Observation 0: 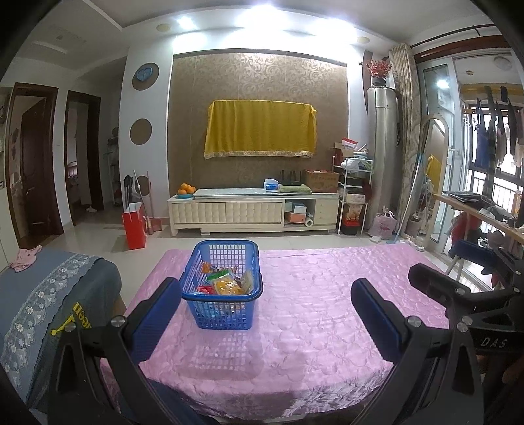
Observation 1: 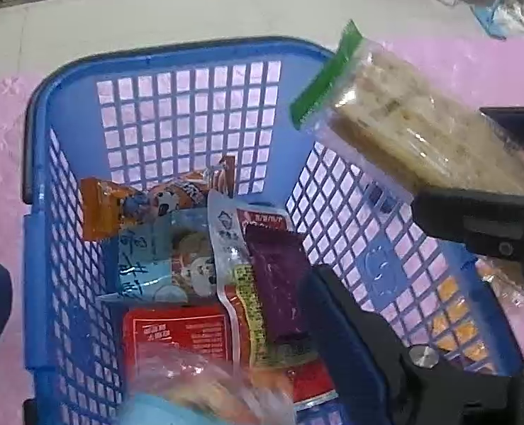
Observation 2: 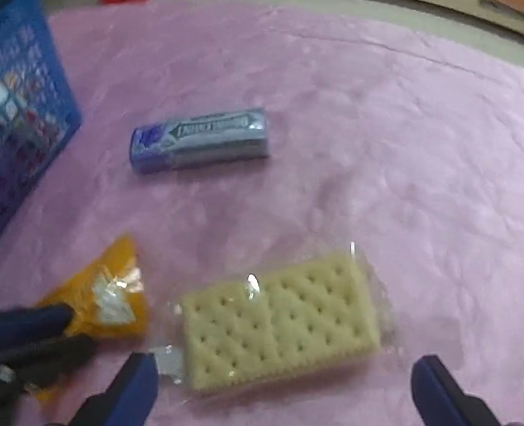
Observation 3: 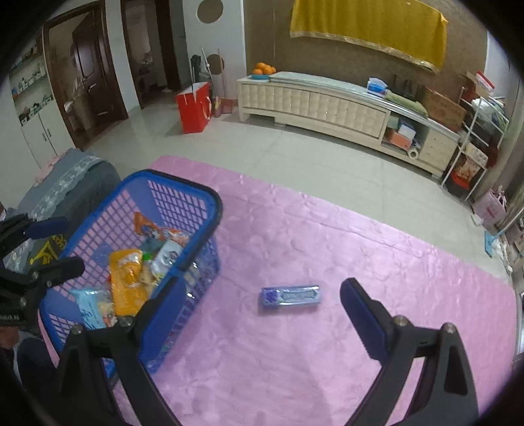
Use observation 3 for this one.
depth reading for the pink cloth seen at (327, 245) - 0.31 m
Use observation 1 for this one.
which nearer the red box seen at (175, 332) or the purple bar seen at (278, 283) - the red box
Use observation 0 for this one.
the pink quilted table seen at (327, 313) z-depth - 0.47 m
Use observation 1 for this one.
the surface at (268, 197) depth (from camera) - 0.33 m
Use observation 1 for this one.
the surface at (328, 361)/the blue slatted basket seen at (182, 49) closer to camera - the surface at (328, 361)
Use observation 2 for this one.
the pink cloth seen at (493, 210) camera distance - 0.17 m
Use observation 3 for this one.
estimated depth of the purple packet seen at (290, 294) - 0.25 m
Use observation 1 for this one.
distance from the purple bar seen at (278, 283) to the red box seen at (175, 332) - 0.07 m
